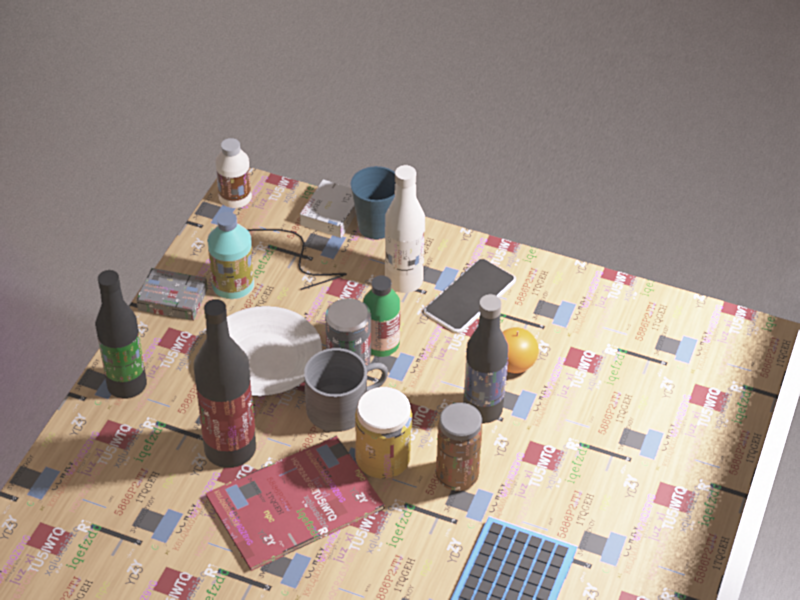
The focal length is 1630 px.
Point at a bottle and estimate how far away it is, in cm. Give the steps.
Pixel: (224, 393)
Edges: (196, 386), (250, 380)
Span in the image = √((250 - 196)² + (386 - 380)²) = 54 px
Real span ≈ 7.3 cm
Depth = focal length · real span / span in the image = 1630 · 7.3 / 54 = 220.4 cm
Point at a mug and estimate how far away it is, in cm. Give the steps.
Pixel: (337, 387)
Edges: (323, 429), (353, 353)
Span in the image = √((353 - 323)² + (429 - 353)²) = 82 px
Real span ≈ 11.9 cm
Depth = focal length · real span / span in the image = 1630 · 11.9 / 82 = 236.5 cm
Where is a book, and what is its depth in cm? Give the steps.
Pixel: (294, 502)
Edges: (228, 532), (360, 470)
Span in the image = √((360 - 228)² + (532 - 470)²) = 146 px
Real span ≈ 20.9 cm
Depth = focal length · real span / span in the image = 1630 · 20.9 / 146 = 233.3 cm
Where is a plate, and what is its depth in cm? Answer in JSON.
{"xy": [274, 346], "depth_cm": 248.9}
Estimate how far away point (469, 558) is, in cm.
222.4
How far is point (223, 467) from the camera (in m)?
2.338
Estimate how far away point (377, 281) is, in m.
2.404
